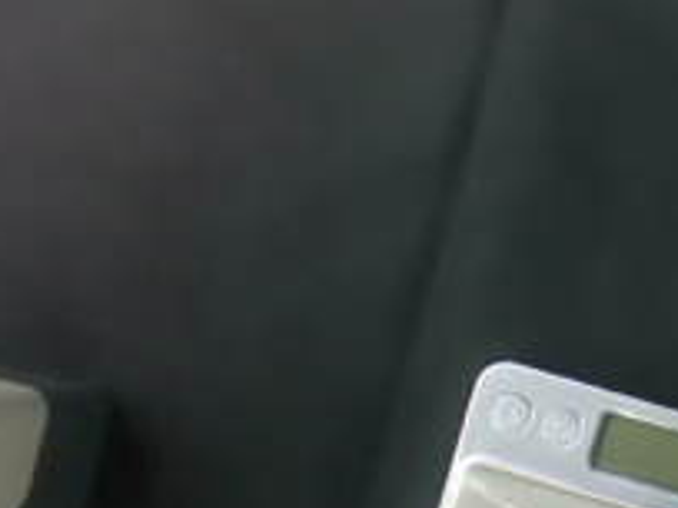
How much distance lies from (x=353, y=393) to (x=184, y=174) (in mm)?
70

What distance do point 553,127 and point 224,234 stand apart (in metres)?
0.088

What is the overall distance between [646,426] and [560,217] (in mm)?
58

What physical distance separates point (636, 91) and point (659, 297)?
0.052 metres

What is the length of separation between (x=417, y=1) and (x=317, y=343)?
90mm

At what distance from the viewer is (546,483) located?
0.362 meters

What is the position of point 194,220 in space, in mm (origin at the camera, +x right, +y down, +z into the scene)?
(-36, -8, 396)

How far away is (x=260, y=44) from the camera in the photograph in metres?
0.395

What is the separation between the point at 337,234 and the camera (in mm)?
388

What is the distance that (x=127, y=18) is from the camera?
40.3cm

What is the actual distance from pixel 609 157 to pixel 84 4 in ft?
0.455

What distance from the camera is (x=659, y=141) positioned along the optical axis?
1.223 ft

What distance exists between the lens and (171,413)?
1.289 ft

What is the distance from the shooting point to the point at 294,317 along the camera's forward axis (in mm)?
389

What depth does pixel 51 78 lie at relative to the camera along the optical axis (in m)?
0.405

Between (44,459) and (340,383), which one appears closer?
(44,459)

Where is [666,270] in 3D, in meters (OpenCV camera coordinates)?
(0.081, 0.004, 0.370)

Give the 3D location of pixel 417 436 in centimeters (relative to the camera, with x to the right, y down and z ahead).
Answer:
(1.9, 4.6, 38.0)

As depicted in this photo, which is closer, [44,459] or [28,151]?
[44,459]

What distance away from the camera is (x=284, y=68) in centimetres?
39.4
